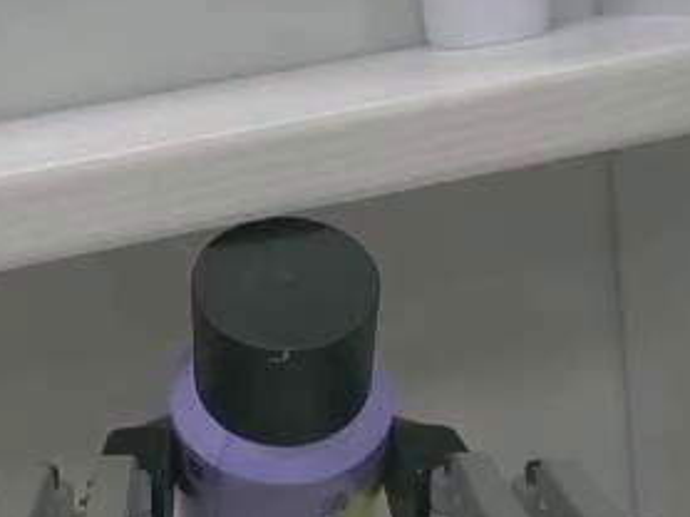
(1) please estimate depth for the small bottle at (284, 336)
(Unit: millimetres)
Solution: 173
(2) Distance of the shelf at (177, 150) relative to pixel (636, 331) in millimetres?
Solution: 181
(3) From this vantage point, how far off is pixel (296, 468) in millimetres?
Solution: 185
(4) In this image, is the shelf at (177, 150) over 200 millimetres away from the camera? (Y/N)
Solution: N.
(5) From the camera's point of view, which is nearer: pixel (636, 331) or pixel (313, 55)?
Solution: pixel (313, 55)
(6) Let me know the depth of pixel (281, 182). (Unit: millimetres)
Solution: 179
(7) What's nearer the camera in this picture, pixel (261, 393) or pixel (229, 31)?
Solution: pixel (261, 393)
